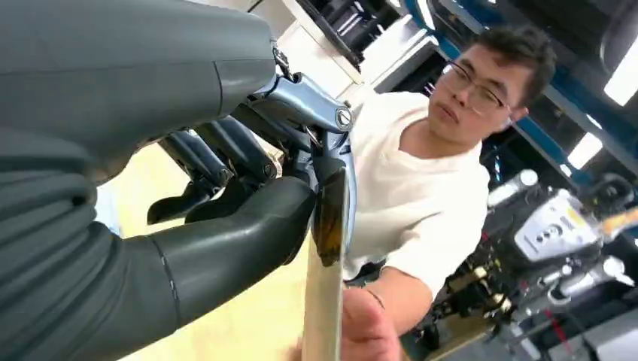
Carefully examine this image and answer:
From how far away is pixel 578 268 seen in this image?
5.207ft

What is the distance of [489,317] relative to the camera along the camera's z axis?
6.511ft

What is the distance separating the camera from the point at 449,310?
6.553ft

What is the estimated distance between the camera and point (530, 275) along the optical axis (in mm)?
1681

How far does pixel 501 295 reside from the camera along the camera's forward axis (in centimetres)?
183.1

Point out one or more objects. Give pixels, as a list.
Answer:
- card (325,262)

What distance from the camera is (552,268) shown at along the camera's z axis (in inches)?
63.87

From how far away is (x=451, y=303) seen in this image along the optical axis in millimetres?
1985

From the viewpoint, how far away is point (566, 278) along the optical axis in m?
1.61
